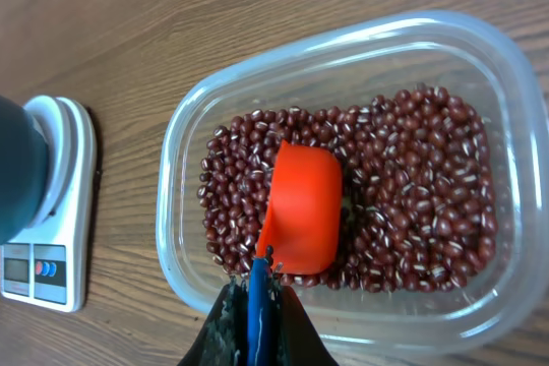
wrist cam up-down from the gripper's centerline to the bowl seen at (369, 59)	Up: 61 mm
the scoop seen at (302, 219) ahead of fingertips along the gripper's pointing direction	46 mm
gripper-frame in-plane gripper move to the scoop seen at (302, 219)	Right: 14 mm / up: 0 mm
